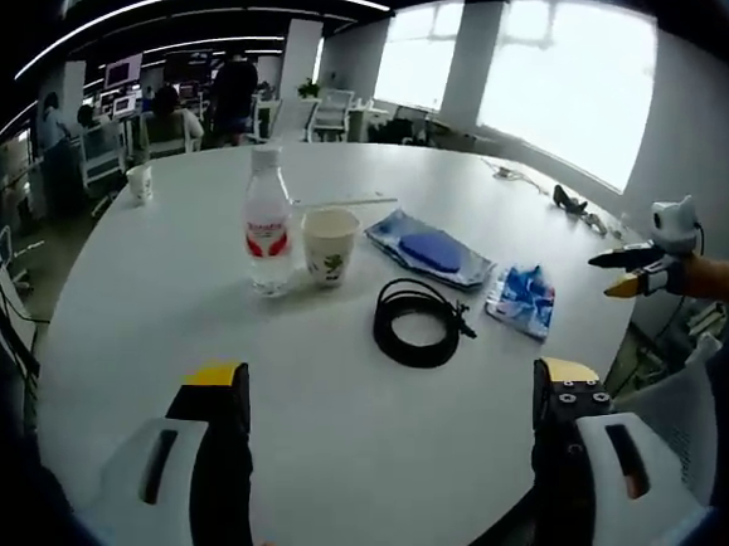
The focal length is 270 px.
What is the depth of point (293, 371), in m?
0.233
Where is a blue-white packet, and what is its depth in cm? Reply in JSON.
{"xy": [521, 297], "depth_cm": 34.9}
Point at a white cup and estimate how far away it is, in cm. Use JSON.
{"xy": [327, 228], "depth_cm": 33.4}
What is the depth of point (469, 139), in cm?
233.2
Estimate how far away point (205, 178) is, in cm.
58.2
